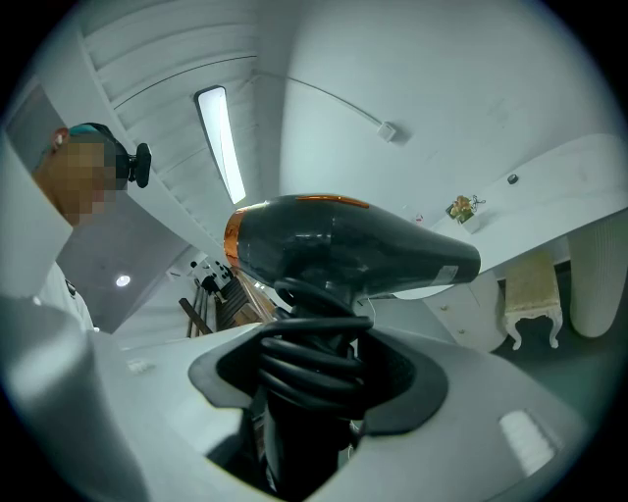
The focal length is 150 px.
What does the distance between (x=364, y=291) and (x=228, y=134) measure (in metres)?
1.33

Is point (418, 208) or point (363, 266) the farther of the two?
point (418, 208)

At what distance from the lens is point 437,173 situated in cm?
61.7

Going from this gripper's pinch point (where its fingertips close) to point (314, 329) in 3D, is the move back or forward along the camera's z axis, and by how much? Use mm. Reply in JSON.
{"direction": "back", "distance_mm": 27}

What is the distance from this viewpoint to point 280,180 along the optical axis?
1822 mm

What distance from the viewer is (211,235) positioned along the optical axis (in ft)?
7.10

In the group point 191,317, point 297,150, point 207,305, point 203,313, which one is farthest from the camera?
point 207,305

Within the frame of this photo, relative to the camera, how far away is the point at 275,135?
50.25 inches

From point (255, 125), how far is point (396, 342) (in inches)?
78.72

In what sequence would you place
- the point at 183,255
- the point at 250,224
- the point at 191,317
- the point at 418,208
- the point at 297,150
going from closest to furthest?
the point at 250,224
the point at 418,208
the point at 297,150
the point at 191,317
the point at 183,255

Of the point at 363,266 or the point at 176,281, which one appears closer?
the point at 363,266

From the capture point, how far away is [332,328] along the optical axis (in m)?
0.08

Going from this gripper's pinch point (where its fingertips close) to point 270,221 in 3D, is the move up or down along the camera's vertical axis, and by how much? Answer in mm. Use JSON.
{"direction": "up", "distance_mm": 72}

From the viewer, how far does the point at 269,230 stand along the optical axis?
95 mm

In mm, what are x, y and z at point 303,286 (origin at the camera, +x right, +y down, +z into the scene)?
(-5, 23, 91)

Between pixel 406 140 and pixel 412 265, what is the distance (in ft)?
3.03

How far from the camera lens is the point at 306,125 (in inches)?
38.14

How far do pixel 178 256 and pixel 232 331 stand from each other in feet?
19.74

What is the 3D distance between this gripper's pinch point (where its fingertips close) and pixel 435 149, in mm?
964

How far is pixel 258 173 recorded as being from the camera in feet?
6.51

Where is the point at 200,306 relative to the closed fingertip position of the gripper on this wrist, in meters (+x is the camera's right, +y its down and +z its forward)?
(-2.888, 1.415, 3.066)

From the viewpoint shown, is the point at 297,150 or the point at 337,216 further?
the point at 297,150

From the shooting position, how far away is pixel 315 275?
3.79 inches

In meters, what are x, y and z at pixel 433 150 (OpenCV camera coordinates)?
(0.629, -0.518, 0.556)

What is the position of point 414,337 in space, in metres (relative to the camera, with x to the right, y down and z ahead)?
(0.058, 0.050, 0.067)

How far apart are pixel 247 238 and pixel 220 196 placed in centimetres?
215.8

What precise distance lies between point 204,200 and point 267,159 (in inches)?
37.33
